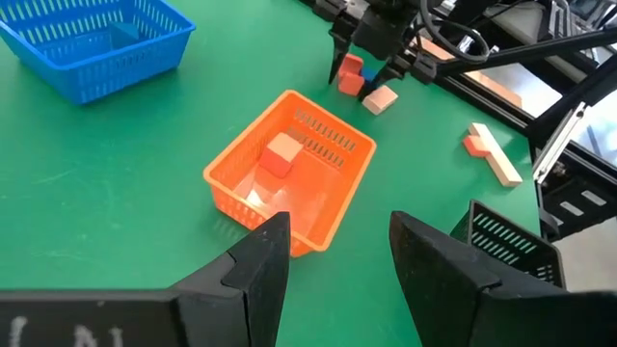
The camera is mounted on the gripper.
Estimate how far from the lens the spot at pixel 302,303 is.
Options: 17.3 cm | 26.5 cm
26.5 cm
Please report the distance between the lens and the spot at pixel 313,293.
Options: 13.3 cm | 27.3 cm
27.3 cm
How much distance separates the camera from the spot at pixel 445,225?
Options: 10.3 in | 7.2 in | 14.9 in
14.9 in
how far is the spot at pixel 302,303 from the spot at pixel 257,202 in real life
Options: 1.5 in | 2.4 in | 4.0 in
4.0 in
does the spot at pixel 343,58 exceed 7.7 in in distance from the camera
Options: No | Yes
Yes
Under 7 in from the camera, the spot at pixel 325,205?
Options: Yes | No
No
